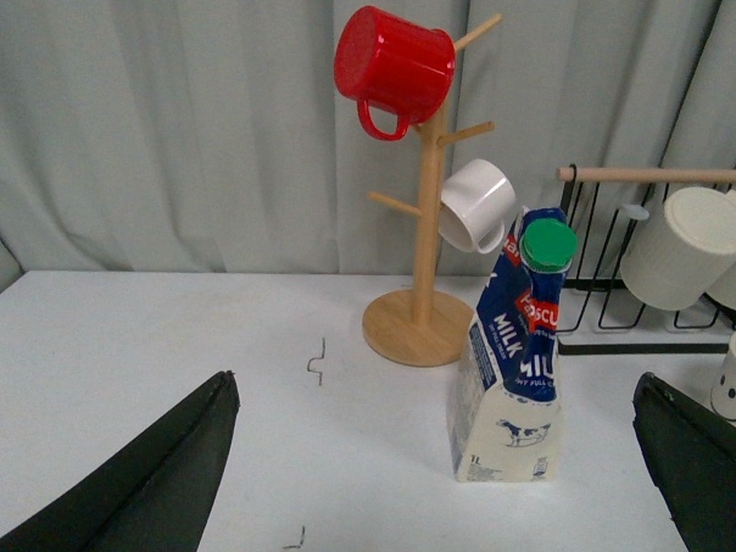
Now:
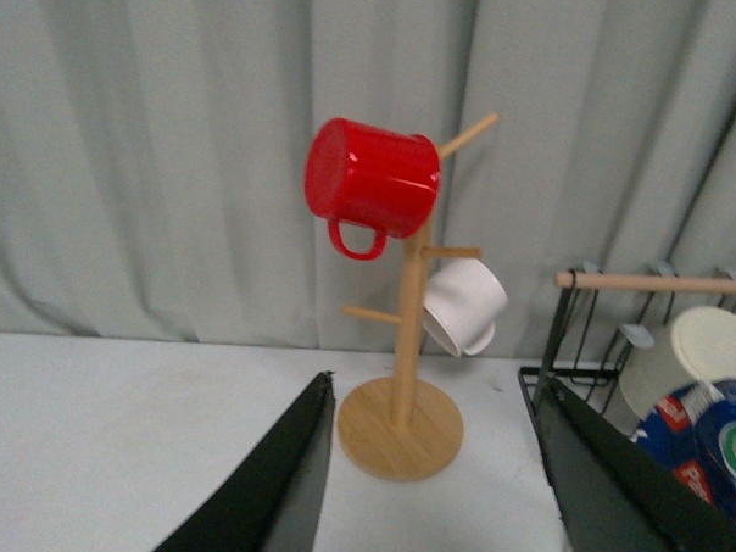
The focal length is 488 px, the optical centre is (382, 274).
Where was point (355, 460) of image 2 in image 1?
[382, 350]
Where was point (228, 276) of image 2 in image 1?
[256, 196]
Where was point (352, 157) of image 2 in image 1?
[380, 39]
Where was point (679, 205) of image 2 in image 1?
[667, 108]
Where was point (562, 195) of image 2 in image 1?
[560, 103]
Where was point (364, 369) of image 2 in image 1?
[383, 287]
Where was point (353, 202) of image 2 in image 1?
[381, 81]
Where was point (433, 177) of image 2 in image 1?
[448, 65]
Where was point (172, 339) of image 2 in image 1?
[201, 269]
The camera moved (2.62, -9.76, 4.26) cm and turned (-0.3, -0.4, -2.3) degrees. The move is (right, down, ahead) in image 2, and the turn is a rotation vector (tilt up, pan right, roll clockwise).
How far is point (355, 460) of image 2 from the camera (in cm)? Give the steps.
Match in image 1: (382, 350)
Lens distortion: small
With the camera's turn undone = (382, 350) rotated by (0.3, 0.4, 2.3) degrees = (382, 347)
Parallax in y = 347 - 460 = -113 px
Pixels from centre = 347 - 274 = 73 px
Depth = (focal length · move down - pixels from centre · move ahead) / parallax = (488 · (-9.76) - 73 · 4.26) / (-113) = (-4762.88 - 310.98) / (-113) = -5073.86 / (-113) = 44.9 cm
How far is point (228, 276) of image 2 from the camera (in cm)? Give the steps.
Match in image 1: (256, 196)
Lens distortion: small
With the camera's turn undone = (256, 196) rotated by (0.3, 0.4, 2.3) degrees = (263, 189)
Parallax in y = 189 - 276 = -87 px
Pixels from centre = 189 - 274 = -85 px
Depth = (focal length · move down - pixels from centre · move ahead) / parallax = (488 · (-9.76) - (-85) · 4.26) / (-87) = (-4762.88 - (-362.1)) / (-87) = -4400.78 / (-87) = 50.6 cm
